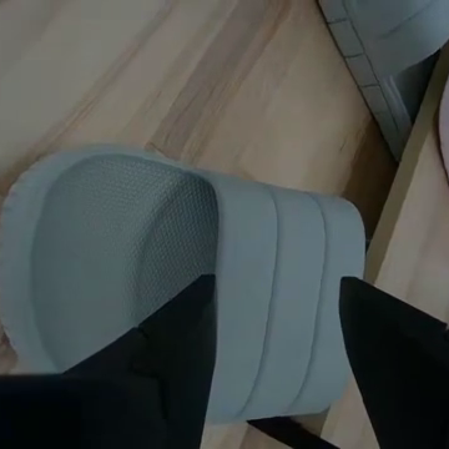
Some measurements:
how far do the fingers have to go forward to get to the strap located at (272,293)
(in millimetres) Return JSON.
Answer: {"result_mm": 34}
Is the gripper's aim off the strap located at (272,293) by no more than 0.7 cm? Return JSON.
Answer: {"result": false}
